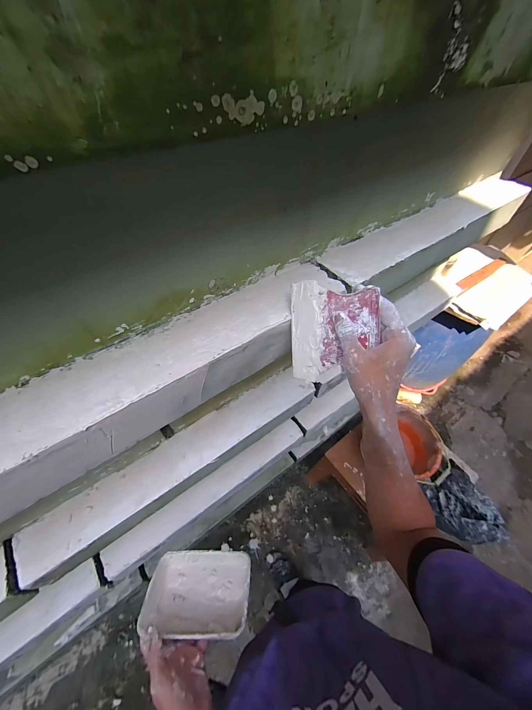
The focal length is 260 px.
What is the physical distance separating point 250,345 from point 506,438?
2.009m

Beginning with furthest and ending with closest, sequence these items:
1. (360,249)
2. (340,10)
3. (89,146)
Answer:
(360,249) > (340,10) > (89,146)

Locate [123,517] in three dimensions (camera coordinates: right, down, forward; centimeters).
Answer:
(-24.1, 27.5, 44.1)

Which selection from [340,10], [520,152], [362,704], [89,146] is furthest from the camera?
[520,152]

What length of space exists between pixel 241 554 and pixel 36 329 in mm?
492

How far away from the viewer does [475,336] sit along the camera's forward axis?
1.269 metres

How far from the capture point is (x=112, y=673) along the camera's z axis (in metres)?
0.994

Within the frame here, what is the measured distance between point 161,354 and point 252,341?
0.358 feet

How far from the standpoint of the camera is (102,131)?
0.395ft

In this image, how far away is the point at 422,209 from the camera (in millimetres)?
529

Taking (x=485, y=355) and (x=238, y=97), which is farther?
(x=485, y=355)

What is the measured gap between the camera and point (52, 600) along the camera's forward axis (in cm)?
56.9

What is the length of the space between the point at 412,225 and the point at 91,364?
57.2cm

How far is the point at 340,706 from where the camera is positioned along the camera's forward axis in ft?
0.884

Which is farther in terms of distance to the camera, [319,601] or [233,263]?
[319,601]

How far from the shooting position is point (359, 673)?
0.288m

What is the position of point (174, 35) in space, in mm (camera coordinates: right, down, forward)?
(-40, -139, 113)

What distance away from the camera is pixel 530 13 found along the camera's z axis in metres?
0.221

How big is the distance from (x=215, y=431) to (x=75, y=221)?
425 mm

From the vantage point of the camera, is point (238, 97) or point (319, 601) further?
point (319, 601)

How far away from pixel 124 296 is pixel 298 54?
24.3 centimetres

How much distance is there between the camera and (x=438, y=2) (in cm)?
17.0

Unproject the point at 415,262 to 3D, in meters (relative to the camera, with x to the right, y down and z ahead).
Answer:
(0.268, -0.166, 0.467)
